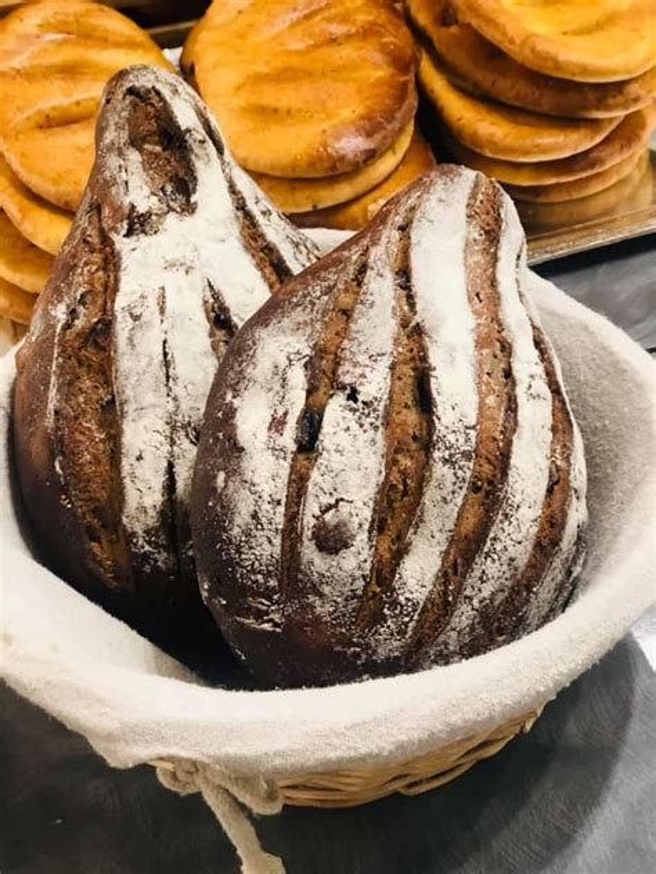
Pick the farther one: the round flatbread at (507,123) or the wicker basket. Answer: Comparing how far the round flatbread at (507,123) and the wicker basket are from the camera, the farther is the round flatbread.
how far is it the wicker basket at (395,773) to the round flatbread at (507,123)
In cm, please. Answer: The distance of the wicker basket at (395,773) from the round flatbread at (507,123) is about 51.2 centimetres.
